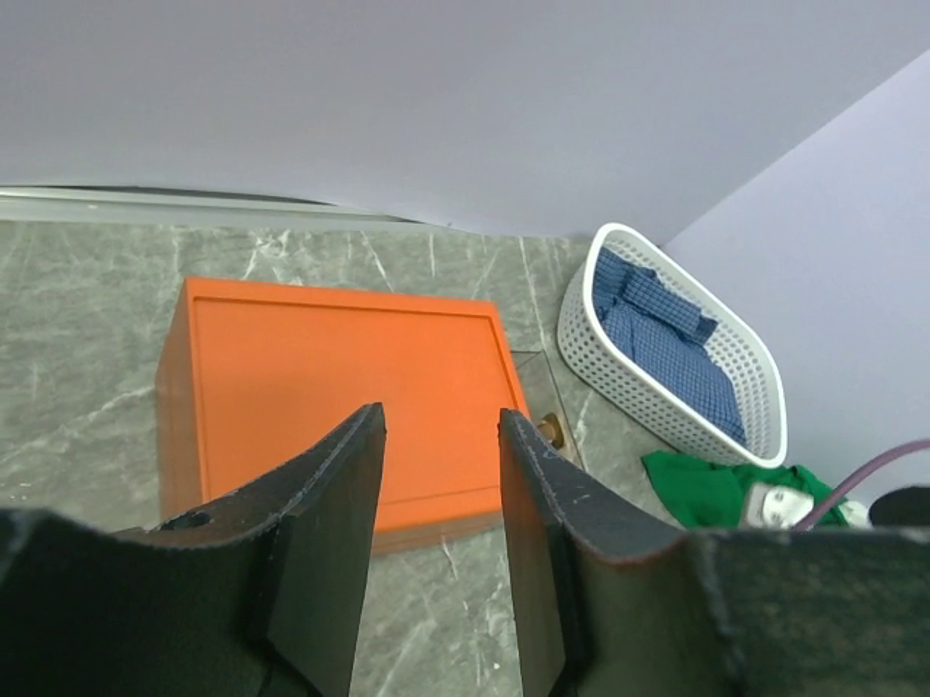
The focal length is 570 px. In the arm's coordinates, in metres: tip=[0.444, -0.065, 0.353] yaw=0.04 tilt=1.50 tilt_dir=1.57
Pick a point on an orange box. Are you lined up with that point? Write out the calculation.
Orange box: pixel (266, 363)
Going straight down, the gripper lands at: (206, 615)
Error right in the image ≈ -0.021 m (as if seen from straight overhead; perspective puts the point's pixel right of the landing spot)
Error up in the image ≈ 0.115 m
Image right, in the arm's axes = (cos(yaw), sin(yaw)) = (cos(0.04), sin(0.04)) = (0.999, 0.040)
Image up, in the arm's axes = (-sin(yaw), cos(yaw)) = (-0.040, 0.999)
Move = error right × image right + error up × image up = -0.021 × (0.999, 0.040) + 0.115 × (-0.040, 0.999) = (-0.026, 0.114) m
Goal = tip + move = (0.444, -0.065) + (-0.026, 0.114) = (0.418, 0.049) m
Length of the move = √((-0.026)² + 0.114²) = 0.117 m
Lined up (within 0.02 m)? 0.117 ≥ 0.02, so no
